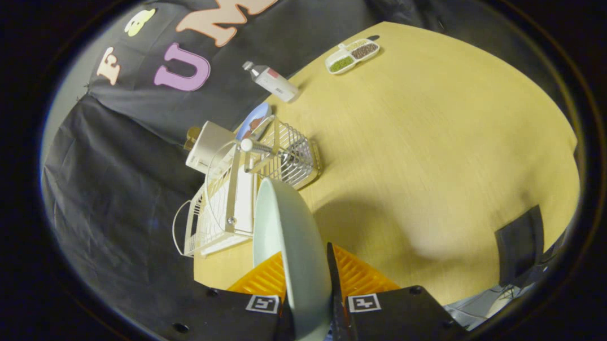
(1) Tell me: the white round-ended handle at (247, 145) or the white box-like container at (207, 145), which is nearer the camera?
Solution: white round-ended handle
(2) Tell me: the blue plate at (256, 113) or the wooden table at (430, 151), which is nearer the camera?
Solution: wooden table
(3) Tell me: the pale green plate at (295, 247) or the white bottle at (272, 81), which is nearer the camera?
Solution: pale green plate
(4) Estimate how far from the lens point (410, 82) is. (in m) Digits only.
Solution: 0.234
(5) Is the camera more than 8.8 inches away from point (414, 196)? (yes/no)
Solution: No.
